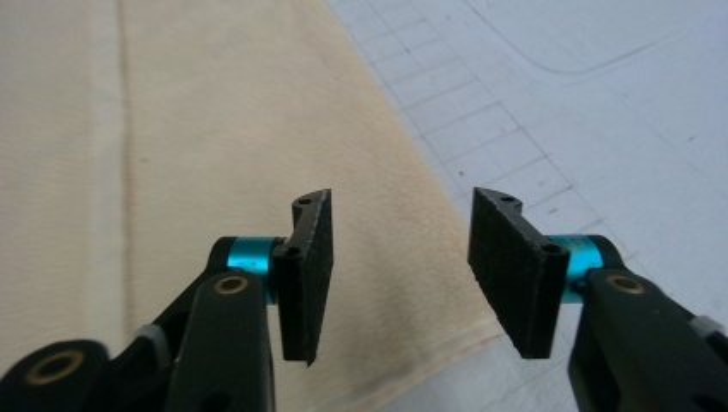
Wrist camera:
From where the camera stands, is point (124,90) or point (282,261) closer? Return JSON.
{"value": "point (282,261)"}

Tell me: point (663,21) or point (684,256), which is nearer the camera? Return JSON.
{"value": "point (684,256)"}

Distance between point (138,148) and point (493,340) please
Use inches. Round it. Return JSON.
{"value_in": 8}

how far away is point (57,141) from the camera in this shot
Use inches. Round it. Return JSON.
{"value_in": 8}

